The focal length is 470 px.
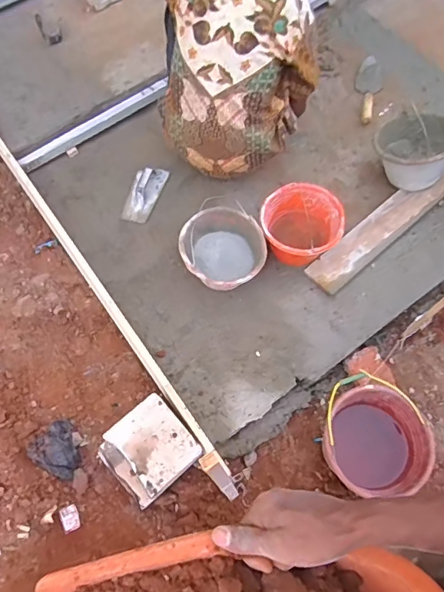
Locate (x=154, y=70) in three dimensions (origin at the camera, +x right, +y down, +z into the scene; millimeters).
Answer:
(-250, -840, 1735)

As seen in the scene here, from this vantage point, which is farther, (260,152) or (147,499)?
(260,152)

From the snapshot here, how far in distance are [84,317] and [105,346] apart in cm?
11.9

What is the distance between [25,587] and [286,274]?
3.656 feet

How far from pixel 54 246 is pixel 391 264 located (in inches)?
44.04

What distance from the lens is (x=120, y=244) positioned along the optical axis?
4.955 feet

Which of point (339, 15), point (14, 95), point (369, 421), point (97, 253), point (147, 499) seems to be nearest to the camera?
point (147, 499)

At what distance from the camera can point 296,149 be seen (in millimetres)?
1689

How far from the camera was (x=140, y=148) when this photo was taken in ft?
5.592

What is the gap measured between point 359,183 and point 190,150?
0.621 meters

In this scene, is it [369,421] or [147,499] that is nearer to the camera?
[147,499]

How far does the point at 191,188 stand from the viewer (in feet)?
5.567

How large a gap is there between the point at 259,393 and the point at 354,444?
0.318 metres

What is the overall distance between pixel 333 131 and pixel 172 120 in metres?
0.651

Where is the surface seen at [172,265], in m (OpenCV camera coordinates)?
(-0.156, -0.096, 1.467)

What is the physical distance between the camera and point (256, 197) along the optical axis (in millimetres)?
1598

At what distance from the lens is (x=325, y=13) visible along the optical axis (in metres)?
2.019

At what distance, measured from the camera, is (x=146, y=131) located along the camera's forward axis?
5.628 feet

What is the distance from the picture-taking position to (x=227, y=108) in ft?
4.280

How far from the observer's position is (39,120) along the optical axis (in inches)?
64.87

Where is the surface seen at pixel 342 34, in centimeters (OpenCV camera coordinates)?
(49.4, -106.9, 190.3)

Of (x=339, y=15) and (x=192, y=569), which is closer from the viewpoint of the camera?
(x=192, y=569)

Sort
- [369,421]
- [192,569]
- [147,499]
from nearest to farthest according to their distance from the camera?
1. [192,569]
2. [147,499]
3. [369,421]
